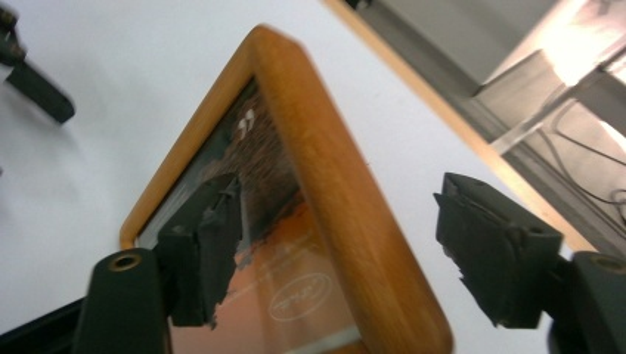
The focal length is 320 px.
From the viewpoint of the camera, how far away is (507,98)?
1.844 meters

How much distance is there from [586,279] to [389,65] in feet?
1.281

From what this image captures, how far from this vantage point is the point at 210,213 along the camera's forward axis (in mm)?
76

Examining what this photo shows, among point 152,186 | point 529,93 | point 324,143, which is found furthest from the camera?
point 529,93

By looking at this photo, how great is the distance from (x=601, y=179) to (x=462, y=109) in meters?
0.951

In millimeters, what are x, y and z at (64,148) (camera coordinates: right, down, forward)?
(-179, -21, 230)

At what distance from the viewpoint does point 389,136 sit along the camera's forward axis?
1.103 feet

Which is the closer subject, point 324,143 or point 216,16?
point 324,143

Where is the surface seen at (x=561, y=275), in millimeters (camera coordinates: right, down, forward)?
(53, 21, 67)

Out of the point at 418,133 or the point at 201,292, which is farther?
the point at 418,133

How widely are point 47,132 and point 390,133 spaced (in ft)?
0.973

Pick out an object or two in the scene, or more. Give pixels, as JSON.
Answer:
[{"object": "oval white logo", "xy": [298, 295]}]

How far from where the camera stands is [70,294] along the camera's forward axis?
18.7cm

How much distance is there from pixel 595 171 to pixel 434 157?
2.120 m

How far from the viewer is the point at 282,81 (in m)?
0.113

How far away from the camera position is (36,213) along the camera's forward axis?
0.668 feet

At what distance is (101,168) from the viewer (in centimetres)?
23.0

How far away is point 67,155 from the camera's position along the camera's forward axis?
228mm
